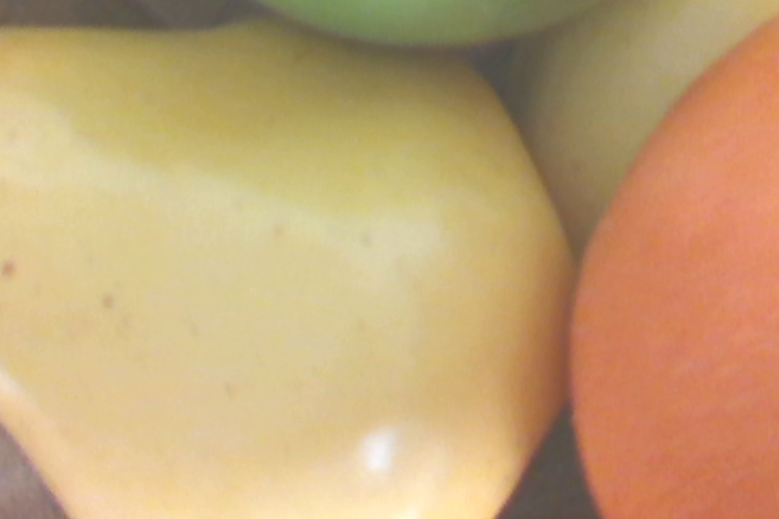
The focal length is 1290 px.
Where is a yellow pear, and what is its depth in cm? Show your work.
Pixel: (242, 265)
Edges: (14, 434), (421, 53)
Size in the image = √((421 − 14)² + (434 − 53)²) = 558 px
Real size ≈ 5.9 cm
Distance from the camera = focal length × real size / size in the image = 1290 × 5.9 / 558 = 13.6 cm
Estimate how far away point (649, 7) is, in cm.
13.1
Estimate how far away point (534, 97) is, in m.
0.14
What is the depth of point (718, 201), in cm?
11.0
